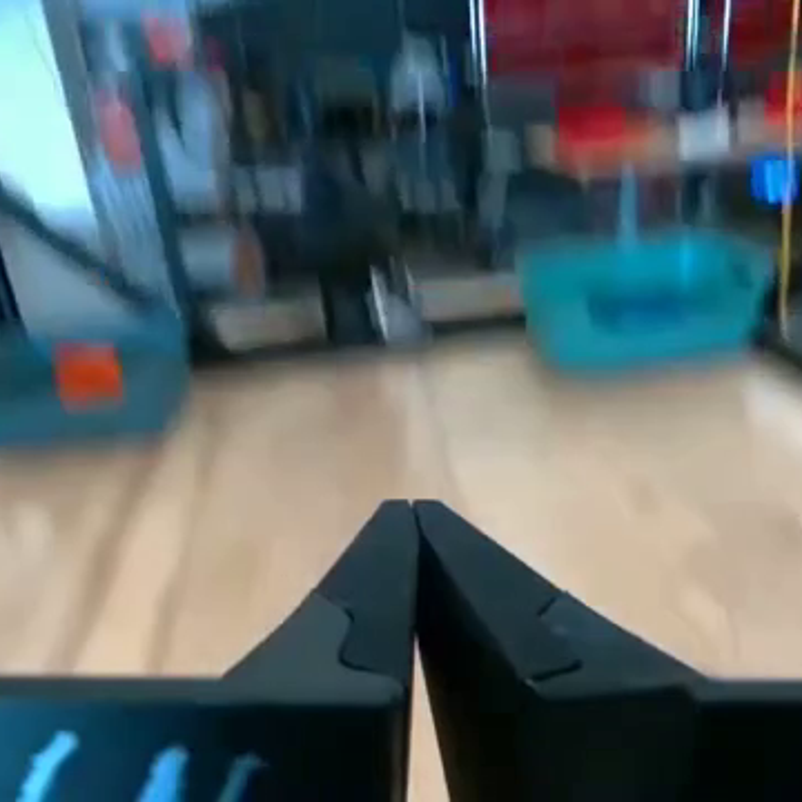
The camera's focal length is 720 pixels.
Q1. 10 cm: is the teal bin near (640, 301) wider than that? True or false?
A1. true

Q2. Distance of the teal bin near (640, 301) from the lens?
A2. around 71.4 cm

